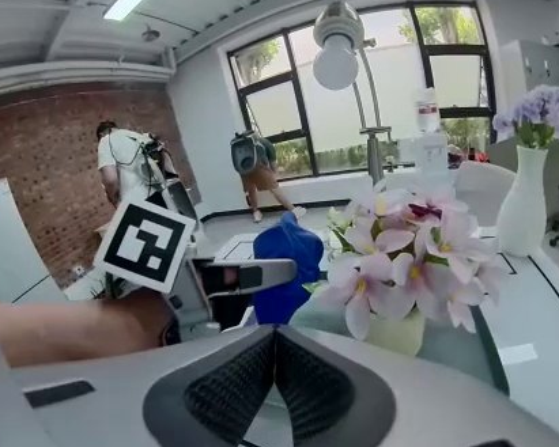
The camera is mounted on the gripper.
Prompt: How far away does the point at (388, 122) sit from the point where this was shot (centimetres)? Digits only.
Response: 240.0

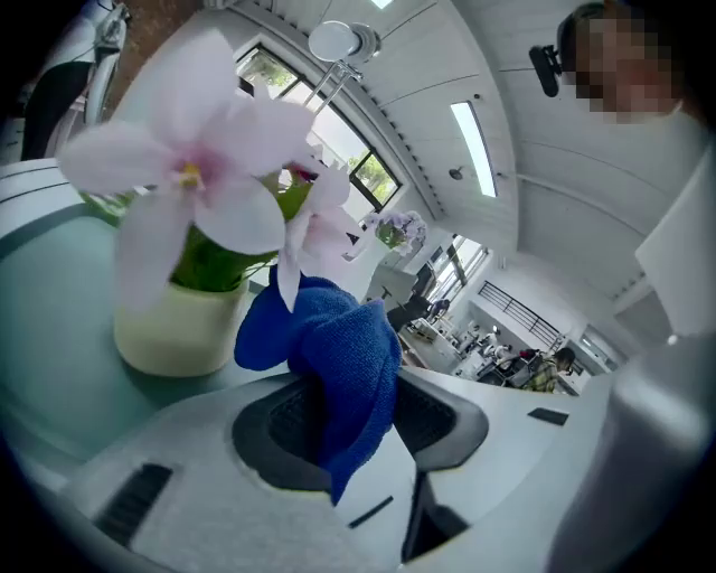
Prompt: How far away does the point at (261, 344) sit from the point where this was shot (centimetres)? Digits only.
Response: 10.0

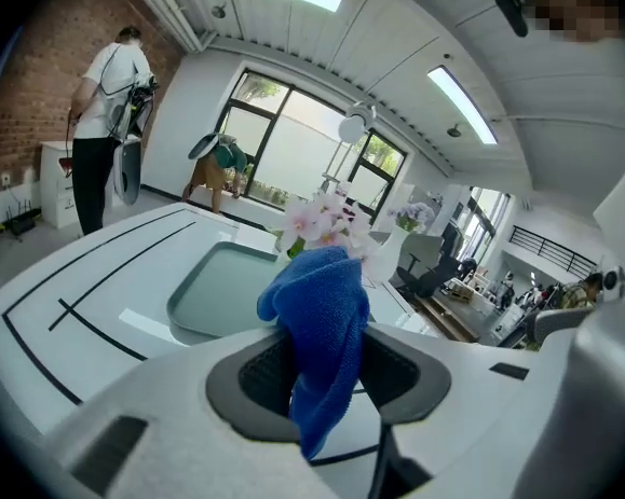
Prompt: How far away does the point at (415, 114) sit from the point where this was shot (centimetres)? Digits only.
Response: 191.1

